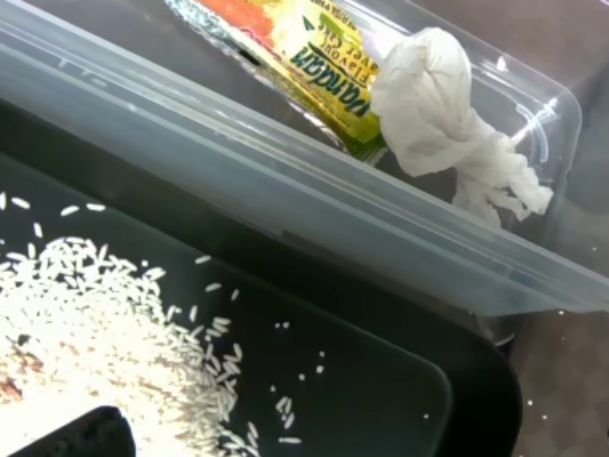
**Question:** Tell me the horizontal and vertical moves to align the end effector with the white tissue @ (437, 135). [cm] Count right and up as positive.
**Answer:** [2.6, 2.5]

**Question:** The black tray @ (413, 368) sideways from the fingers: how far? [cm] Positive means right.
**Answer:** 2.0

**Question:** What is the depth gap between the gripper fingertips and the black tray @ (413, 368), along the approach direction only? [cm]
**Answer:** 10.4

**Question:** By how much should the gripper move forward to bring its tips level with the white tissue @ (437, 135)? [cm]
**Answer:** 12.2

